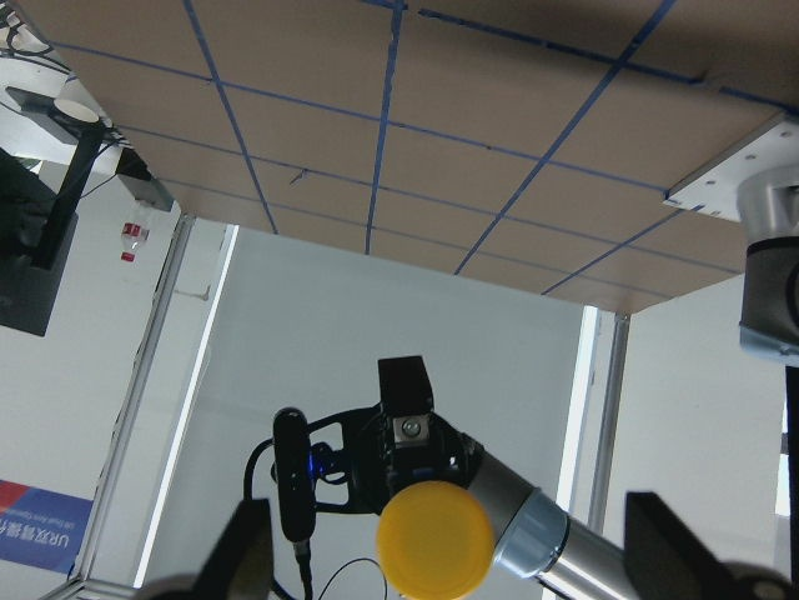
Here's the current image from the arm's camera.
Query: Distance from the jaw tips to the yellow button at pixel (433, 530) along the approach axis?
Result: 5.4in.
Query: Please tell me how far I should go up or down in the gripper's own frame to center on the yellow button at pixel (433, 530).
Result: 3.1in down.
